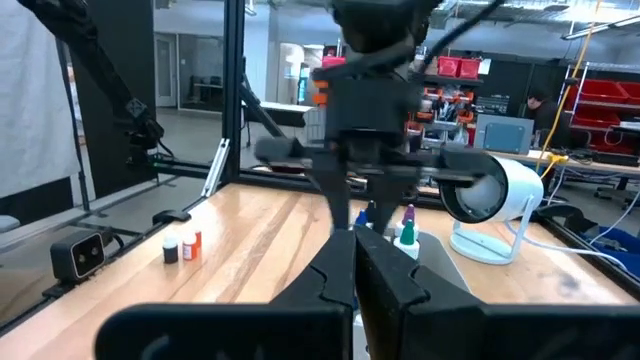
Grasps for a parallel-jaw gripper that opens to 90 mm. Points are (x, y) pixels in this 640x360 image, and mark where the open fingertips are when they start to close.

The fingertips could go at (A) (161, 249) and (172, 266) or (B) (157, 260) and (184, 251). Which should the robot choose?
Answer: A

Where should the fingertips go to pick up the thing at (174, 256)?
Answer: [[159, 248], [179, 265]]

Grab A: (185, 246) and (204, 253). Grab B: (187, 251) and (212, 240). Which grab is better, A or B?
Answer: A

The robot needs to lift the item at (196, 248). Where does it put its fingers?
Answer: [[178, 245], [209, 255]]

